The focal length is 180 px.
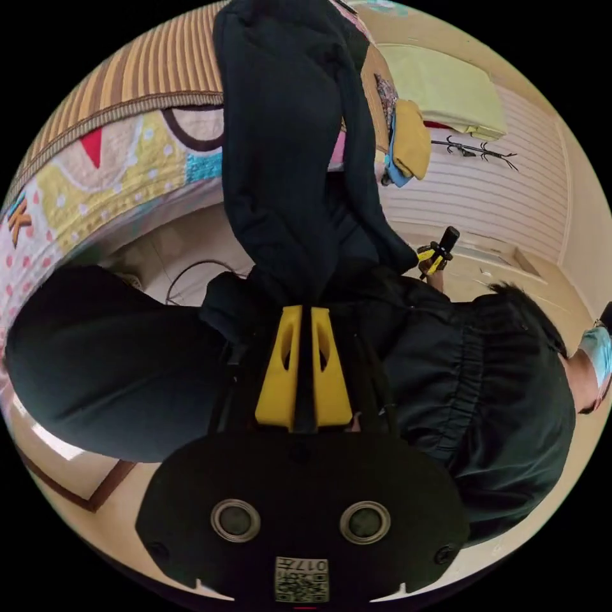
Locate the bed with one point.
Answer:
(127, 127)

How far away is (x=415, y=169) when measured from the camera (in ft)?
2.017
